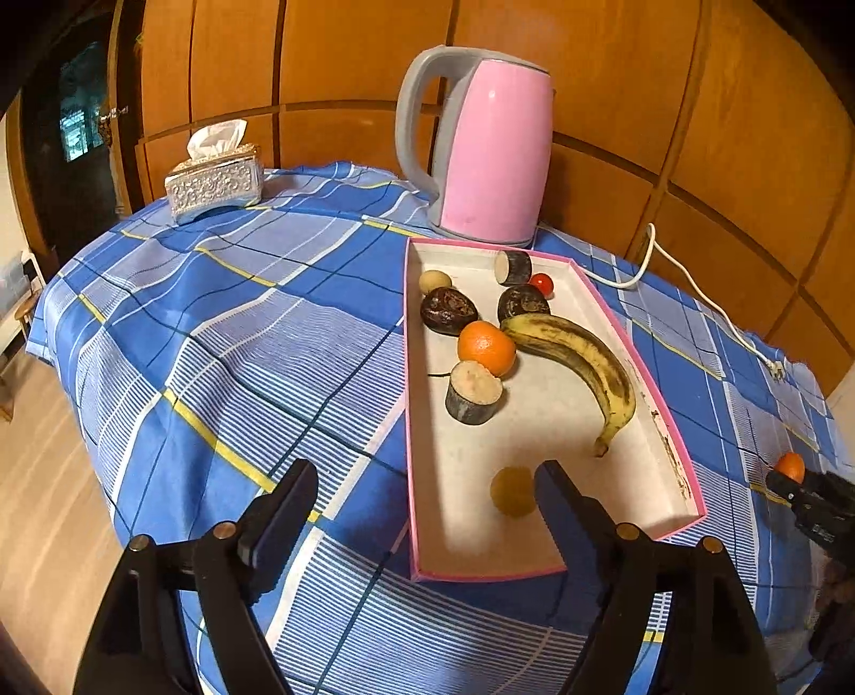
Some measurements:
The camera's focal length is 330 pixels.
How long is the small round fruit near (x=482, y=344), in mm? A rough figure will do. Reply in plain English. Around 40 mm long.
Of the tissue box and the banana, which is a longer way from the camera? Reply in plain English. It would be the tissue box.
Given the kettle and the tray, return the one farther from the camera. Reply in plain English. The kettle is further away.
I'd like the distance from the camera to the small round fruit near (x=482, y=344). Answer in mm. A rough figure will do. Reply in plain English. Roughly 207 mm.
